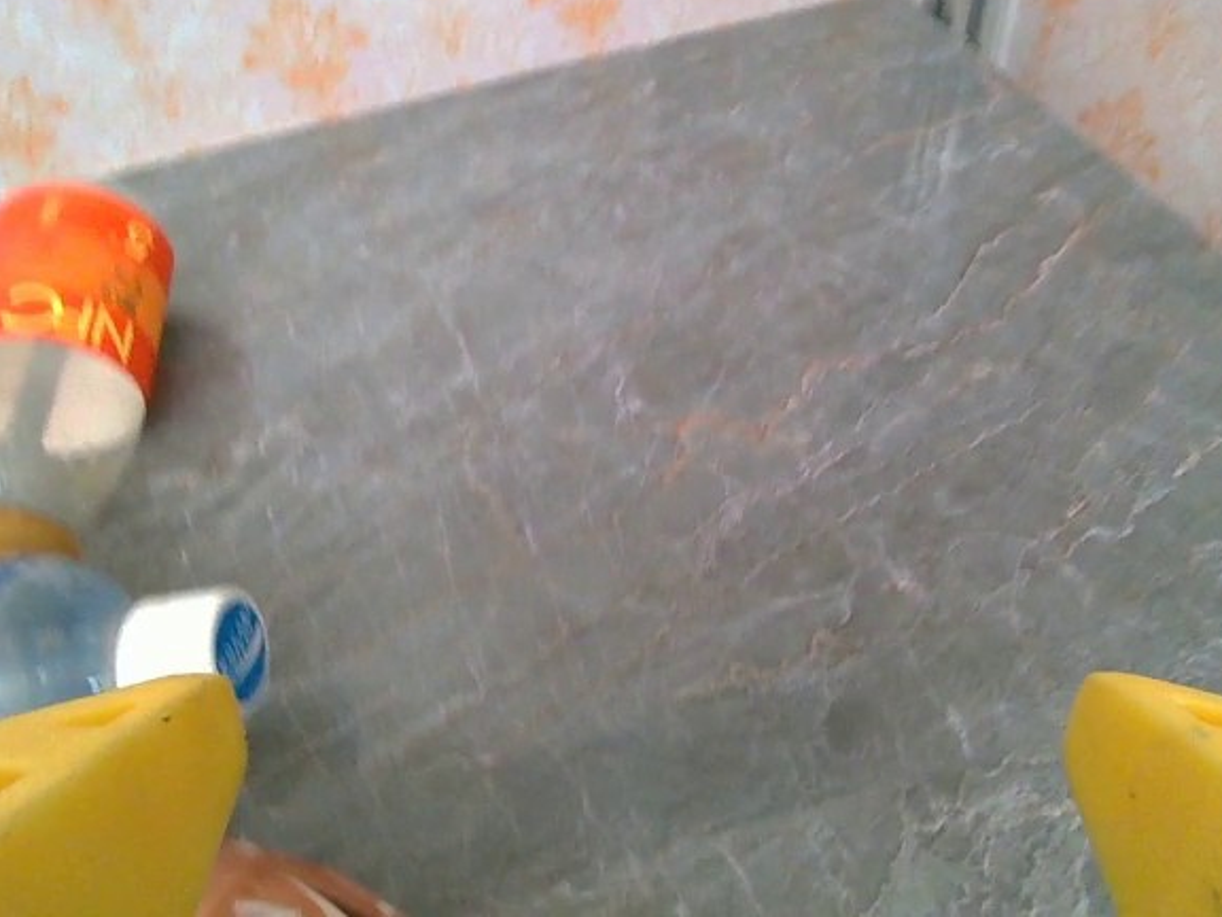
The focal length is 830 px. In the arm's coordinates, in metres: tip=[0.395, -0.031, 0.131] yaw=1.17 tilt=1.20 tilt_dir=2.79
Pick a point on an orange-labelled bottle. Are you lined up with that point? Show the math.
Orange-labelled bottle: at (60, 304)
Going straight down, the gripper lands: below the image
Offset right in the image ≈ -0.195 m
Offset up in the image ≈ 0.160 m
Image right, in the arm's axes = (cos(yaw), sin(yaw)) = (cos(1.17), sin(1.17)) = (0.390, 0.921)
Image up, in the arm's axes = (-sin(yaw), cos(yaw)) = (-0.921, 0.390)
Move = offset right * image right + offset up * image up = -0.195 * (0.390, 0.921) + 0.160 * (-0.921, 0.390) = (-0.223, -0.117) m
Target = tip + move = (0.395, -0.031) + (-0.223, -0.117) = (0.172, -0.148) m
Distance to move = sqrt((-0.223)^2 + (-0.117)^2) = 0.252 m
Lined up (within 0.02 m)? 0.252 >= 0.02, so no
